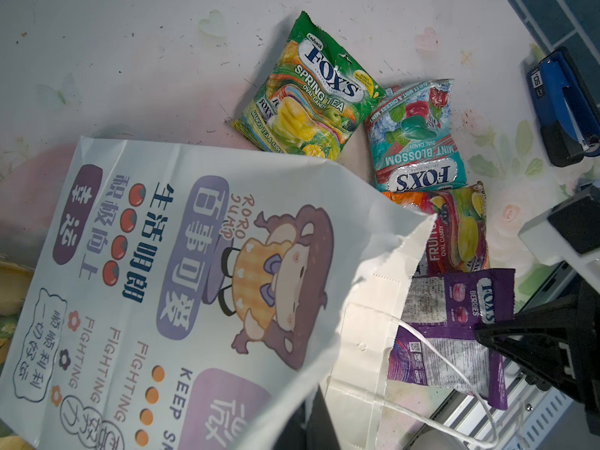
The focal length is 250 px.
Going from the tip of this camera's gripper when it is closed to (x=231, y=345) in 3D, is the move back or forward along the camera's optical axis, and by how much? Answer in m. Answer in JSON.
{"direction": "forward", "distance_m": 0.028}

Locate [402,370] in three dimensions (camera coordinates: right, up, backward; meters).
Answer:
(0.112, -0.149, -0.264)

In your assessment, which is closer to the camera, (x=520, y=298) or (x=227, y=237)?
(x=227, y=237)

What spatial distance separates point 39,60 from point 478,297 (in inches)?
20.62

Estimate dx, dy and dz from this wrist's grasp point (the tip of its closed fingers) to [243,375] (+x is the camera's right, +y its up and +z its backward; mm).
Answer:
(-26, -7, -21)

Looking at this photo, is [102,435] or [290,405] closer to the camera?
[290,405]

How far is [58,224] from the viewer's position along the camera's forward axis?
18.3cm

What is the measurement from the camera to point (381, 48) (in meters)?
0.372

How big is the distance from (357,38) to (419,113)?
13.7 centimetres

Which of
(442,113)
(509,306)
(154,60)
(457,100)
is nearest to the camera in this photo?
(509,306)

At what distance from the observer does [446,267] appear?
0.291 metres

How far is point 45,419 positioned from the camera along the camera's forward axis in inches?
5.74

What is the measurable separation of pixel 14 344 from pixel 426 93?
0.453m

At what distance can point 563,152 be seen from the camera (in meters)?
0.373

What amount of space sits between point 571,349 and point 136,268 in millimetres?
301

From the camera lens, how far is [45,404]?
0.148m

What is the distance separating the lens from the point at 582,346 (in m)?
0.170

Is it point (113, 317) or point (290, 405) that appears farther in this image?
point (113, 317)

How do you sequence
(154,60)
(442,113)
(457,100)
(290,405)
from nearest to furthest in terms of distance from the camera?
(290,405)
(154,60)
(442,113)
(457,100)

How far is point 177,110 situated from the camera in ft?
1.043

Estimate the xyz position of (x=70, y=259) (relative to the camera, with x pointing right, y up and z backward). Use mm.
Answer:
(-153, -22, -170)

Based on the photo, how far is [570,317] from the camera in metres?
0.186

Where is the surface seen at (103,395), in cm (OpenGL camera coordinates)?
(-10.9, -8.8, -13.6)

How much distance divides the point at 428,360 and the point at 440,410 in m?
0.149

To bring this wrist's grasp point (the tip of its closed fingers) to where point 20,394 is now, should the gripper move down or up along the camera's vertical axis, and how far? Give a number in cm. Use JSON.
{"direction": "down", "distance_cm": 4.2}

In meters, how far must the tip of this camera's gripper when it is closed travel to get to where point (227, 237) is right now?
0.078

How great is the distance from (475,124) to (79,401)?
0.517 m
